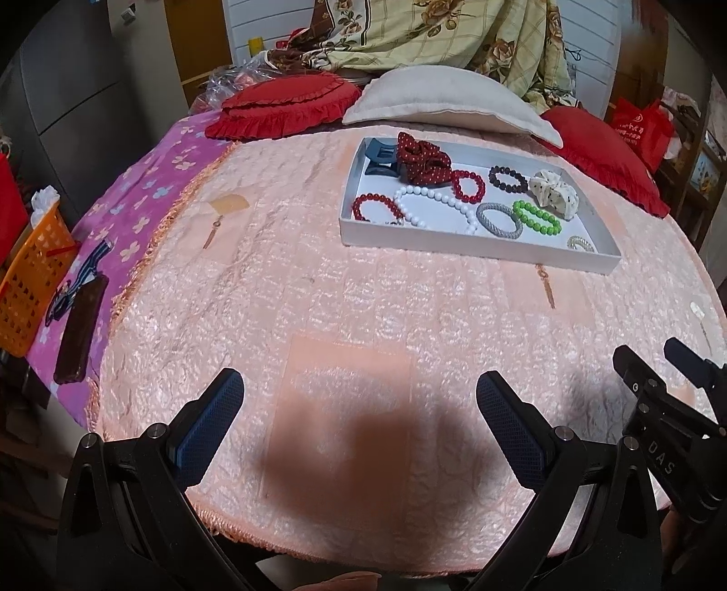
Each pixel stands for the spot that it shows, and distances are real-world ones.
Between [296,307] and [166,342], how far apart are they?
0.442 ft

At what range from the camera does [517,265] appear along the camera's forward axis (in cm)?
25.8

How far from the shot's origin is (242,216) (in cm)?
31.9

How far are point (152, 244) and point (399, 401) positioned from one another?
1.218 feet

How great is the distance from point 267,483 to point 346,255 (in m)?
0.21

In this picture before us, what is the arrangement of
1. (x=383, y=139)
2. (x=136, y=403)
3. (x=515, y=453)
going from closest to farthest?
(x=515, y=453), (x=136, y=403), (x=383, y=139)

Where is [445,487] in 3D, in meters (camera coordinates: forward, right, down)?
(0.149, 0.057, 0.126)

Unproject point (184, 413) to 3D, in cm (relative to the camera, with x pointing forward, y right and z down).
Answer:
(7.3, -5.7, 3.8)

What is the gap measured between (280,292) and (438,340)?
14.3 centimetres

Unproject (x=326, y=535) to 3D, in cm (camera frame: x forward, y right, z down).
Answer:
(13.3, -2.2, 15.5)

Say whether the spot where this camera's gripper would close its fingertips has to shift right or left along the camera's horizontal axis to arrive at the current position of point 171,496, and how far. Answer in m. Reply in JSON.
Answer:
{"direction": "left", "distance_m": 0.043}

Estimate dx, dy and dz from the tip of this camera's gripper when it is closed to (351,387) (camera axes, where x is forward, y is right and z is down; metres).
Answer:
(0.065, -0.006, 0.030)

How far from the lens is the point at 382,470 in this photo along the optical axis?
15.9 cm

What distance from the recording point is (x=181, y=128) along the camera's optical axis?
0.57 meters

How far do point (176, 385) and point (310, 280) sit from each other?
0.15m

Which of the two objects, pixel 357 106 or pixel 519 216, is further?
pixel 357 106

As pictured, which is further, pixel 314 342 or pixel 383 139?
pixel 383 139

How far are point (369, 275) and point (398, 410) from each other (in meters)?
0.12

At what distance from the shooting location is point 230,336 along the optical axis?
8.69 inches

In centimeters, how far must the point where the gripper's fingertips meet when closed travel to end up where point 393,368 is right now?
7.9

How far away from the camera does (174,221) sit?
0.33 metres

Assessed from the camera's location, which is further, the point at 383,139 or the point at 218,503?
the point at 383,139

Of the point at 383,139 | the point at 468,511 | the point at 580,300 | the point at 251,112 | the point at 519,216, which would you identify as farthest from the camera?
the point at 251,112

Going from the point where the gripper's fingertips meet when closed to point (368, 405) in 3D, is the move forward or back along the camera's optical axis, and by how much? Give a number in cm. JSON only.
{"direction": "forward", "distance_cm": 5.7}

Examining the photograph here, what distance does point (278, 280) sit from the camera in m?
0.26

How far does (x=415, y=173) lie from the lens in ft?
1.04

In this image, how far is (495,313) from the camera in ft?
0.74
